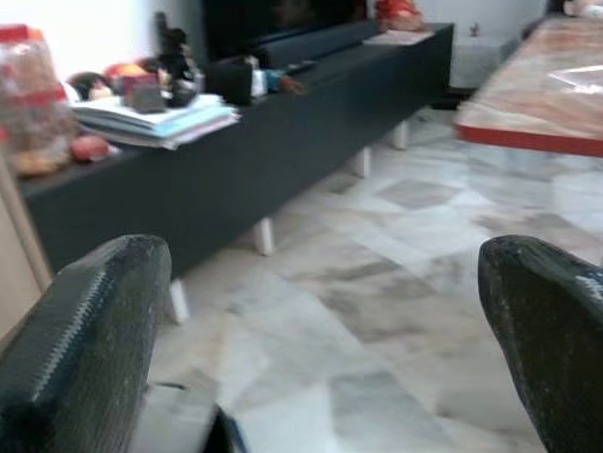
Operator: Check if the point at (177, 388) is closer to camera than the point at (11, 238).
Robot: No
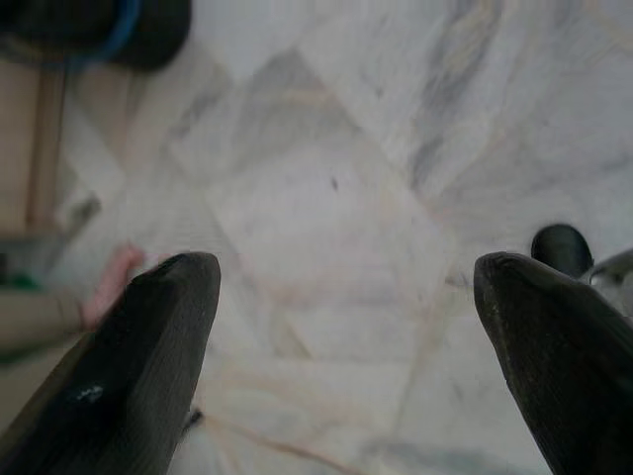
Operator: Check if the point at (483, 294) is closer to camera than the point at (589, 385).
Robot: No
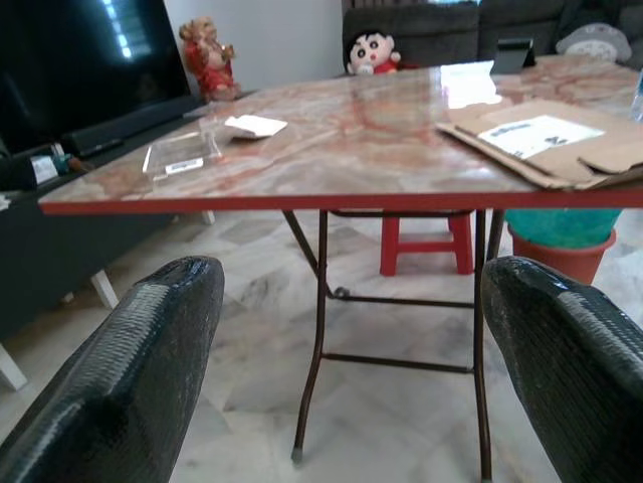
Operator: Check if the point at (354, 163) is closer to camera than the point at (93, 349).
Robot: No
